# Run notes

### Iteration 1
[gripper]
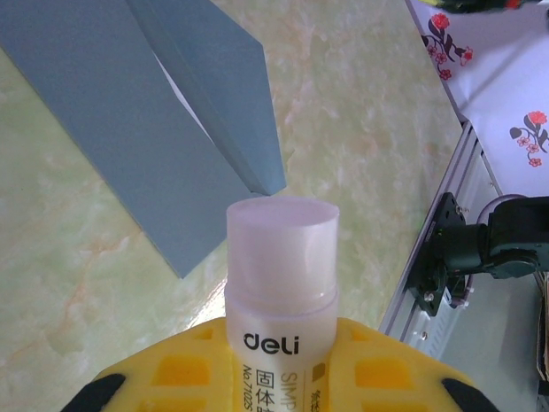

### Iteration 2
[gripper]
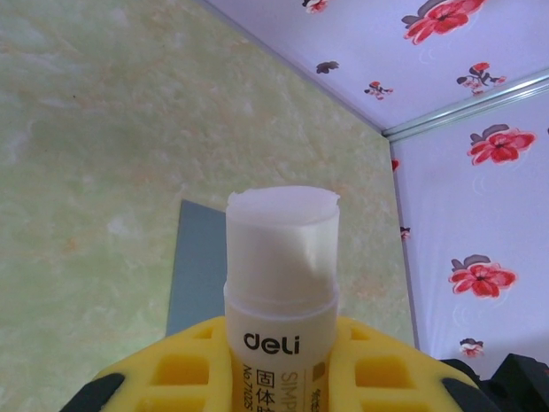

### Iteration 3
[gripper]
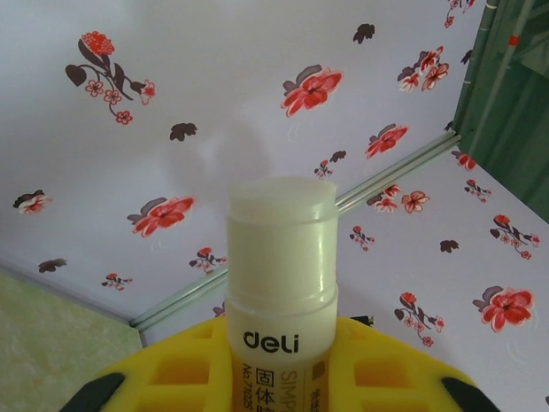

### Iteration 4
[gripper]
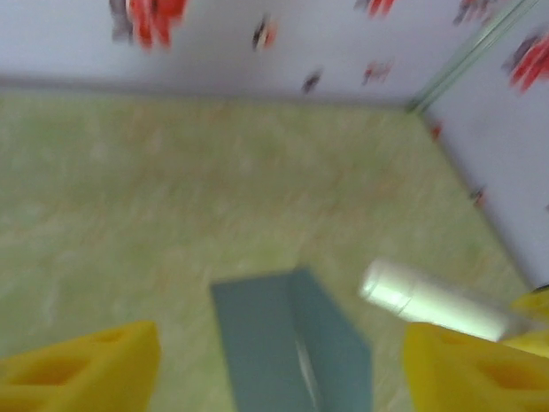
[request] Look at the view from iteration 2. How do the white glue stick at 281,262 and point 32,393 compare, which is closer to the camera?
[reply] white glue stick at 281,262
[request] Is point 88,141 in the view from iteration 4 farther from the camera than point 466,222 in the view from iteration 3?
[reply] no
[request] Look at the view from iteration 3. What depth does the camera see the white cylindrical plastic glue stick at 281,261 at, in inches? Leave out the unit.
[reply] 2.6
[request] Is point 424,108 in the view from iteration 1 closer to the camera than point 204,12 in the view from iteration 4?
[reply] no
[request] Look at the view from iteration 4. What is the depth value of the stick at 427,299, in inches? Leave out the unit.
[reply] 6.9
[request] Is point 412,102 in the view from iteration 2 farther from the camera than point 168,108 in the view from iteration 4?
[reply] yes
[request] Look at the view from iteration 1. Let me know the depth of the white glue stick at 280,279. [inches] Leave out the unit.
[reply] 2.5
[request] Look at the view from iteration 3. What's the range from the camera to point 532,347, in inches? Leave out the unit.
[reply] 26.4
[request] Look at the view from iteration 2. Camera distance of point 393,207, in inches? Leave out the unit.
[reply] 30.7
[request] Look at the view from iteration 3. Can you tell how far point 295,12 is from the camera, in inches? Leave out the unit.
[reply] 18.9
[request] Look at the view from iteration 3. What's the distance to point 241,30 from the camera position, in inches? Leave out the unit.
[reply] 18.2
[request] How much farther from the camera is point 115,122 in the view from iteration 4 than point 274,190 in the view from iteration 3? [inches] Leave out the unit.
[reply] 14.6
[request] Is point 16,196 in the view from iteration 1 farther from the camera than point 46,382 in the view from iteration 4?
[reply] yes
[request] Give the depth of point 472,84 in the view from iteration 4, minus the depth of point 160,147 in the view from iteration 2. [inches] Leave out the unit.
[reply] 13.4
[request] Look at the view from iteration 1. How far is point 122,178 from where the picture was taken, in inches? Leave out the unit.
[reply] 9.2
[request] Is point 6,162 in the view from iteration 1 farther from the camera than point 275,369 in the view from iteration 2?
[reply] yes
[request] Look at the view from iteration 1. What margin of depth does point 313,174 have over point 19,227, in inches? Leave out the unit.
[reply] 6.5
